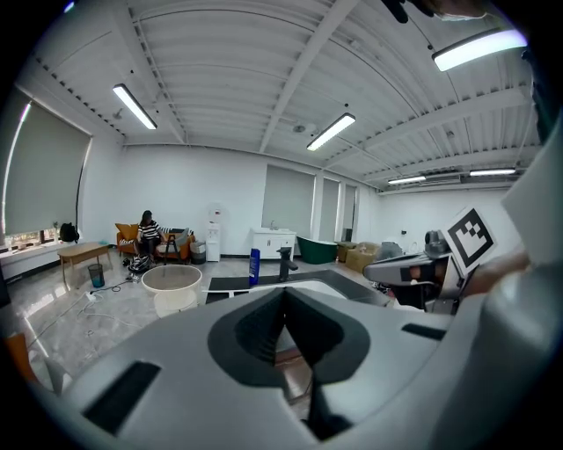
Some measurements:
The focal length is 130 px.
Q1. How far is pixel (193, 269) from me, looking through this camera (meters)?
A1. 1.28 meters

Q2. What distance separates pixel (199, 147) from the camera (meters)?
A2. 2.54 meters

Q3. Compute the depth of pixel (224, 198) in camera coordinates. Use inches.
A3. 112 inches

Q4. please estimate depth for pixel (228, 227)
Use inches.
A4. 115 inches

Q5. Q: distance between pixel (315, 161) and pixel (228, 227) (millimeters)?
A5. 2810 millimeters

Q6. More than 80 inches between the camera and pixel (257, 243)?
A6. yes

